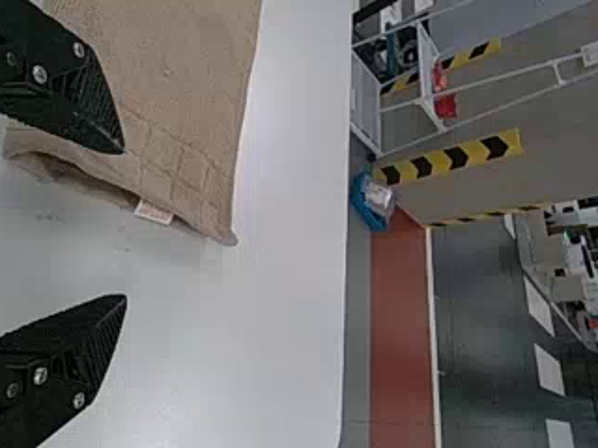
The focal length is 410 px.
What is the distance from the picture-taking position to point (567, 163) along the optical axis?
215.3cm

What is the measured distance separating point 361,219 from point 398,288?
1.917 feet

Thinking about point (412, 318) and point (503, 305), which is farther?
point (503, 305)

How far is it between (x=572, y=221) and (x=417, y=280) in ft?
21.866

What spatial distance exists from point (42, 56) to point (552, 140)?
2.289 meters

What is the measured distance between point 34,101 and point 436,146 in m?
2.357

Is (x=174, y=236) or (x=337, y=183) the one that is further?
(x=337, y=183)

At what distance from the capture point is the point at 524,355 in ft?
16.647

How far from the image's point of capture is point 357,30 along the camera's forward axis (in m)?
2.686

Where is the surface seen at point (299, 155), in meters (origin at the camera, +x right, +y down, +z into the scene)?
(0.000, -0.076, 0.452)

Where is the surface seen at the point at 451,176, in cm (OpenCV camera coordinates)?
(86.1, -27.2, 236.0)

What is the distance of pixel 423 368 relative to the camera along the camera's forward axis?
106.02 inches

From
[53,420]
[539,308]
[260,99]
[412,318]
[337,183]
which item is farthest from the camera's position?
[539,308]

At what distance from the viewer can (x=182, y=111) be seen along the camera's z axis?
1.011 ft

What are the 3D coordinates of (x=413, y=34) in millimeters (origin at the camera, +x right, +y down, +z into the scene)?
(754, -1254, 2714)

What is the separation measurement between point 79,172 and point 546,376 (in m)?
7.113

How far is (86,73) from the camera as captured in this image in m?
0.145

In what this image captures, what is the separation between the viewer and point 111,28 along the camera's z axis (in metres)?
0.270

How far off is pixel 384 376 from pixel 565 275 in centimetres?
641.7

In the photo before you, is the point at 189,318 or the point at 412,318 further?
the point at 412,318

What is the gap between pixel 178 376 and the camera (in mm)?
275

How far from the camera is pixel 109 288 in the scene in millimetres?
247

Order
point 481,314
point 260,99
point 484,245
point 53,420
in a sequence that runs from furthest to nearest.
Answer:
point 484,245 → point 481,314 → point 260,99 → point 53,420
